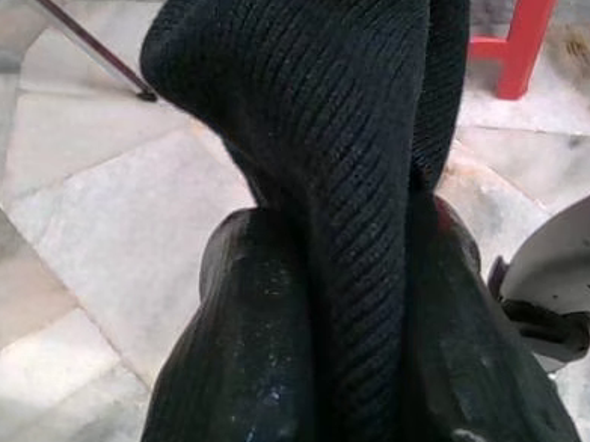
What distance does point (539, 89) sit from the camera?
41.82 inches

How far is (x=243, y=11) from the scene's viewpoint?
65 millimetres

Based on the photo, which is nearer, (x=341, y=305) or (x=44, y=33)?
(x=341, y=305)

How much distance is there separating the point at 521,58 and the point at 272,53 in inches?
40.02

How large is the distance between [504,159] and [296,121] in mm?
1005

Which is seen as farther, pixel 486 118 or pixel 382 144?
pixel 486 118

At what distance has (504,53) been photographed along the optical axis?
97.5cm

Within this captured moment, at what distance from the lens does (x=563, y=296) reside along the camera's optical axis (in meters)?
0.472

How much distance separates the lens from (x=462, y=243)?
7.2 cm

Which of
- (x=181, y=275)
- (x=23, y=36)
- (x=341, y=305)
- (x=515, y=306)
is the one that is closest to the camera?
(x=341, y=305)

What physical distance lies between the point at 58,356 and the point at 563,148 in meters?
0.855

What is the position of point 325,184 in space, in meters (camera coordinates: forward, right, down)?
(0.064, 0.003, -0.004)

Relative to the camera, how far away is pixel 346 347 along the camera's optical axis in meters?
0.061

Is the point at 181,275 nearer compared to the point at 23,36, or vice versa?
the point at 181,275

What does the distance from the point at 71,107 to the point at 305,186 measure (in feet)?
3.489

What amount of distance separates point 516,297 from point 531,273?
0.134 ft

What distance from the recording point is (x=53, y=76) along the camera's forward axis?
3.496 ft

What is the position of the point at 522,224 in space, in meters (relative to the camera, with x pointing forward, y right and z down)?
(0.954, 0.356, 0.004)

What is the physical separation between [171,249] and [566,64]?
76.8 cm

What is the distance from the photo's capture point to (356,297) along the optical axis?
0.061 m

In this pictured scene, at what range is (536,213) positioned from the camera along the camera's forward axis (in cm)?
96.1

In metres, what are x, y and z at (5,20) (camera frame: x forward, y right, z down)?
(1.121, -0.547, -0.379)

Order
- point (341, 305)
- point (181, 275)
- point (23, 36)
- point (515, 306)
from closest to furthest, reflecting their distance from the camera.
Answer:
point (341, 305)
point (515, 306)
point (181, 275)
point (23, 36)
